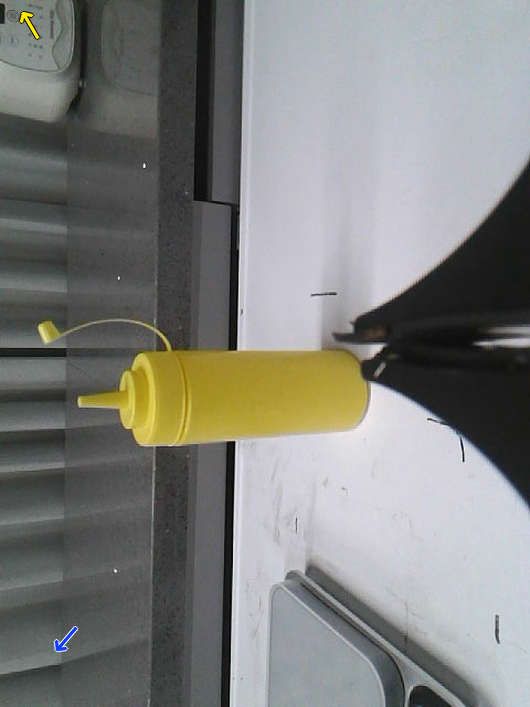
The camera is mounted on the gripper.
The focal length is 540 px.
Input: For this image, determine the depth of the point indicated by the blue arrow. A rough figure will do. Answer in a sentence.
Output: Seen from the camera, the point indicated by the blue arrow lies at a depth of 45 inches.
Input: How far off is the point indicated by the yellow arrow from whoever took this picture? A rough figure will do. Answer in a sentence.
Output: The z-distance from the camera to the point indicated by the yellow arrow is 31 inches.
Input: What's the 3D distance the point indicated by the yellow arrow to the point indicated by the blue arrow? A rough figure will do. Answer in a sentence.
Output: The real-world distance between the point indicated by the yellow arrow and the point indicated by the blue arrow is approximately 45 inches.
